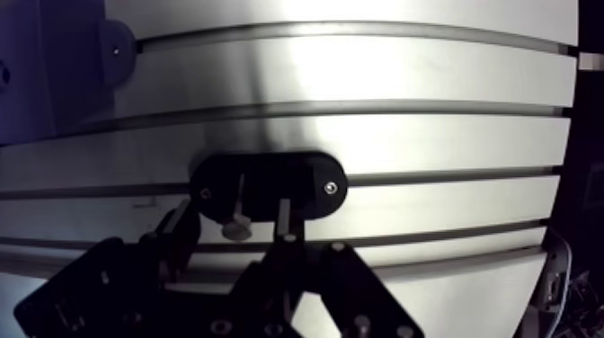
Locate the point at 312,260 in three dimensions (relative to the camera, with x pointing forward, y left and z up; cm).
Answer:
(12.8, -0.5, -3.1)

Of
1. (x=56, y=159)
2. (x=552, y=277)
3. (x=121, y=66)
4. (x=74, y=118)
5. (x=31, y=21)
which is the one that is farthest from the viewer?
(x=552, y=277)

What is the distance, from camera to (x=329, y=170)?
0.708ft

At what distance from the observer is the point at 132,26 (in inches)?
7.30

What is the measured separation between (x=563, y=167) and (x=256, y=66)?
10.30 inches

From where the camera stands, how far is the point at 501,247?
256 mm

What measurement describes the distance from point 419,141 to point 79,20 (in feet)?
0.742

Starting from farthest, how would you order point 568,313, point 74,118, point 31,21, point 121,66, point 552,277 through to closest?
point 568,313, point 552,277, point 121,66, point 74,118, point 31,21

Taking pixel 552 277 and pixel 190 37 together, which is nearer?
pixel 190 37

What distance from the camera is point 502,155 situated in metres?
0.223

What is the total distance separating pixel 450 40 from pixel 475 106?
51 millimetres

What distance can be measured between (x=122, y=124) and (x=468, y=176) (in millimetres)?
252

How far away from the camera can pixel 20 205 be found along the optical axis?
0.771ft

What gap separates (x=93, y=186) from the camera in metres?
0.235

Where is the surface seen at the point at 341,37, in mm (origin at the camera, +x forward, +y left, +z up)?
(193, -25, 84)

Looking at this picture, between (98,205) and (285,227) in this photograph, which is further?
(98,205)

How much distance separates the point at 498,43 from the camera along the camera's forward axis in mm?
195

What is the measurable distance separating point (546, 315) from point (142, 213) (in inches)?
15.38

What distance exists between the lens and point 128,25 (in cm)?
18.5

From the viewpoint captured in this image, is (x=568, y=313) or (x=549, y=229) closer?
(x=549, y=229)

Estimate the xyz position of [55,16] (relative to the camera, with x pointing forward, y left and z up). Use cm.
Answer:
(13.1, 12.6, 8.4)

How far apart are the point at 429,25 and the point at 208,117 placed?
0.509ft

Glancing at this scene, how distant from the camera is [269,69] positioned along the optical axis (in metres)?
0.200
